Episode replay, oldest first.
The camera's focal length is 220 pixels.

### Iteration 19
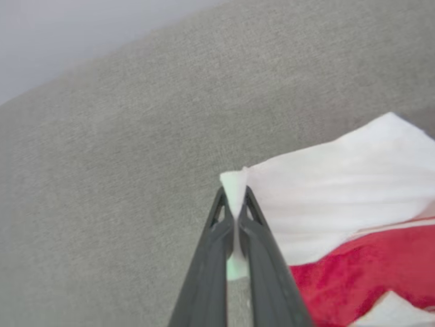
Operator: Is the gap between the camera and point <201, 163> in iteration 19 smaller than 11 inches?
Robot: Yes.

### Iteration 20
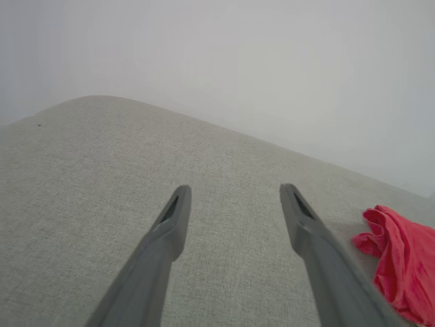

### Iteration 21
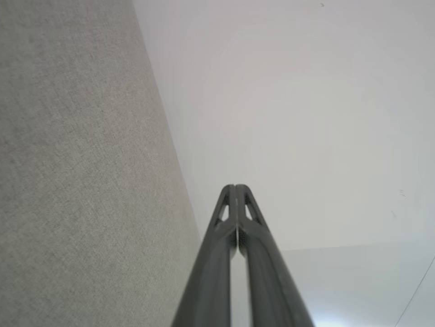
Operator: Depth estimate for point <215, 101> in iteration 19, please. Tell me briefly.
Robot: 8.3 inches.
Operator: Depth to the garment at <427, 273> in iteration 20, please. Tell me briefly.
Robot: Estimated at 8.3 inches.
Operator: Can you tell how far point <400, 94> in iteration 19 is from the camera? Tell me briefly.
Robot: 7.0 inches or so.
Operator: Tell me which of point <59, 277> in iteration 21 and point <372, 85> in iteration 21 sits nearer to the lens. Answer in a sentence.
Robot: Point <59, 277> in iteration 21 is nearer.
